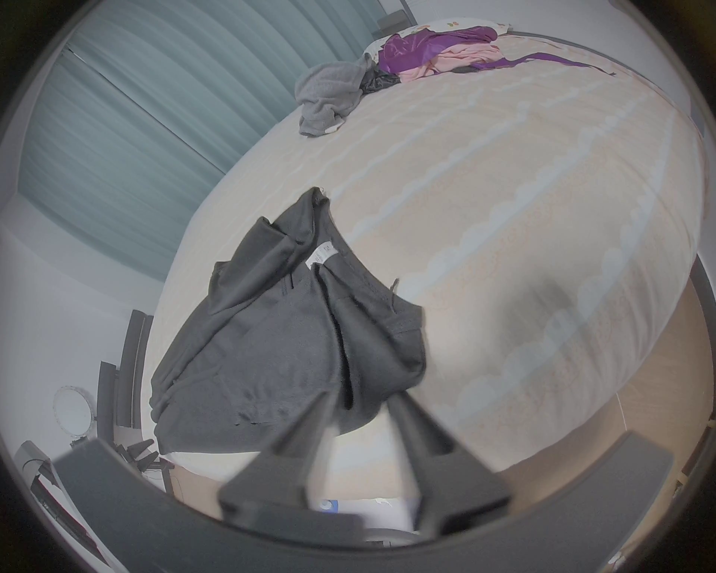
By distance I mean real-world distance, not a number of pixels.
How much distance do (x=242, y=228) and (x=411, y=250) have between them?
33.1 cm

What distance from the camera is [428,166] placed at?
16.0 cm

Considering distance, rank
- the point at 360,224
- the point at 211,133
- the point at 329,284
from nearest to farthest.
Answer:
the point at 329,284 < the point at 360,224 < the point at 211,133

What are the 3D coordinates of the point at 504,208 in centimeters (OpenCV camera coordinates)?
(10.3, -5.5, 11.0)

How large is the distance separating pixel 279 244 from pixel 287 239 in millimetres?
11

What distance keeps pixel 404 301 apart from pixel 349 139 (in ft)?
0.93

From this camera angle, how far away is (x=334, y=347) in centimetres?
14.1

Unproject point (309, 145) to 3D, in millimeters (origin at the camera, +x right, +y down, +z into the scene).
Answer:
(-101, -293, 342)

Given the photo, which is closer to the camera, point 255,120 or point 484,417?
point 484,417

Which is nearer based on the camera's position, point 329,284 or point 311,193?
point 329,284

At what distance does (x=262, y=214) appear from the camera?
30.1 cm

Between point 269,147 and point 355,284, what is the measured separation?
734 millimetres

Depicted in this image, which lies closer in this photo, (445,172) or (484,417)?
(484,417)

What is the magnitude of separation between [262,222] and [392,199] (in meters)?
0.15

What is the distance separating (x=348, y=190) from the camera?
0.669 feet

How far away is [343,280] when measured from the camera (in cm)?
14.8

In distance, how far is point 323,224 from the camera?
19.1 centimetres

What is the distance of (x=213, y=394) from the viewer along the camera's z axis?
0.20 metres

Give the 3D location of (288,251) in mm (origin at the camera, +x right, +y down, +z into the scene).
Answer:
(-70, -36, 189)

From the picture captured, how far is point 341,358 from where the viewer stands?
0.14m

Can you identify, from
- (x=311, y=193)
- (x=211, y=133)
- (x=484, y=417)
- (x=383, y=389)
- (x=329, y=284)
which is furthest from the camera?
(x=211, y=133)

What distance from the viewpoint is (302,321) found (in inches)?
6.60

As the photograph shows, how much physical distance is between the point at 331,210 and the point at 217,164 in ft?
5.37
